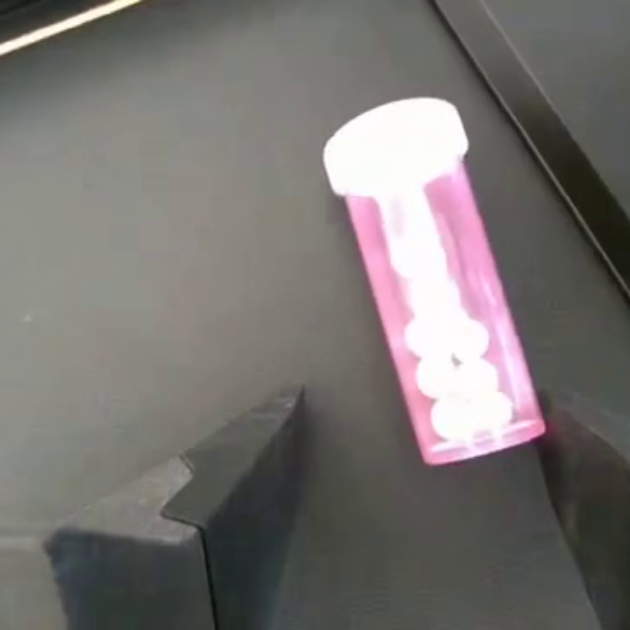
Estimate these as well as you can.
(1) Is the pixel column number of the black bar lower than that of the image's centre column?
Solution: no
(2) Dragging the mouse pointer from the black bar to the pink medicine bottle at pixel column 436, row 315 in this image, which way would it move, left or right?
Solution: left
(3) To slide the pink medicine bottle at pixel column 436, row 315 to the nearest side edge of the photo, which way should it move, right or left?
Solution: right
